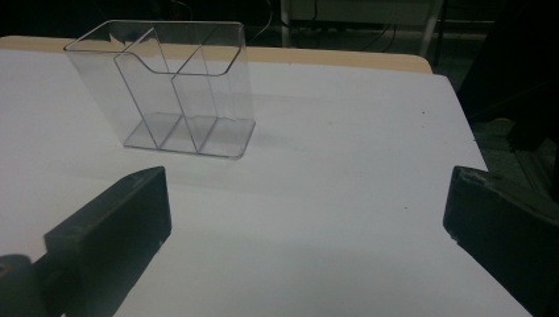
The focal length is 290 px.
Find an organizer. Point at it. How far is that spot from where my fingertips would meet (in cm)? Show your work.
Where the fingertips would meet: pixel (301, 180), depth ≈ 11.2 cm
Organizer: pixel (147, 101), depth ≈ 23.6 cm
Ahead = object depth − fingertip depth = 23.6 − 11.2 = 12.4 cm
Right of the fingertips ≈ -11.8 cm
Down from the fingertips ≈ -5.6 cm
Straight-line distance = √(ahead² + right² + down²) = √(12.4² + (-11.8)² + (-5.6)²) = 18.0 cm
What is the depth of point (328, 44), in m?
1.787
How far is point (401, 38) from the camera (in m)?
1.775
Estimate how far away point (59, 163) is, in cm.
27.4
